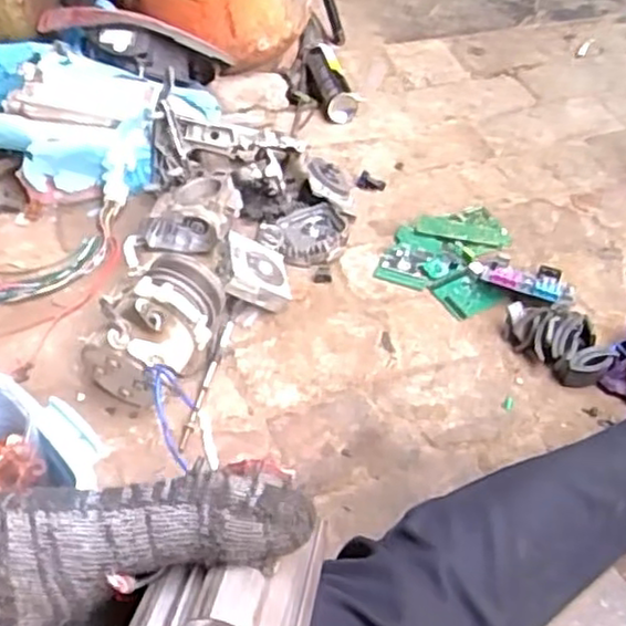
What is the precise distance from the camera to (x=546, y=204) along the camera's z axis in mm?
1099

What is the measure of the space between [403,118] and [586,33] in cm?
41.1

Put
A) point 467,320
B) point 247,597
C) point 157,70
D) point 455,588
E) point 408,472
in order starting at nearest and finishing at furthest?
point 247,597
point 455,588
point 408,472
point 467,320
point 157,70

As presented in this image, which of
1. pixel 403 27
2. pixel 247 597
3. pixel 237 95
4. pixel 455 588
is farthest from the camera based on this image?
pixel 403 27

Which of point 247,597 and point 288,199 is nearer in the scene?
point 247,597

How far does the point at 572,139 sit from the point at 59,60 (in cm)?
79.5

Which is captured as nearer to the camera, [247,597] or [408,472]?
[247,597]

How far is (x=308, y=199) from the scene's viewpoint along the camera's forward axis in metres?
1.113

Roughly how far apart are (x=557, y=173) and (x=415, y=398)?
47.4 cm

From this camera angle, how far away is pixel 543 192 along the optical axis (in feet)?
3.664

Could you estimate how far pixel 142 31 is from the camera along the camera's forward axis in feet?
3.875

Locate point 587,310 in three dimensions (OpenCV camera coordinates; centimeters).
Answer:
(34.2, -0.3, 95.1)

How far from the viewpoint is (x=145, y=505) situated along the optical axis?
0.210m

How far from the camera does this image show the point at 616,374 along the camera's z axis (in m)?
0.877

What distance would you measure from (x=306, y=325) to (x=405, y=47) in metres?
0.703

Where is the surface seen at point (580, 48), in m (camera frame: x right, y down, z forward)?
(0.477, -0.473, 1.376)

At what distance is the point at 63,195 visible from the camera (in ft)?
3.749

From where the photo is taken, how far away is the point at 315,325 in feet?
3.187

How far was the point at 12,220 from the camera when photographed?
1.146m

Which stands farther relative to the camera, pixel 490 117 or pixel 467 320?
pixel 490 117

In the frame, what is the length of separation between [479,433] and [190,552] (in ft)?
2.245

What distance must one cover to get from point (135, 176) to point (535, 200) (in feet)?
1.951

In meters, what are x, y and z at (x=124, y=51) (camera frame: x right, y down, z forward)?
(-0.289, -0.401, 1.175)
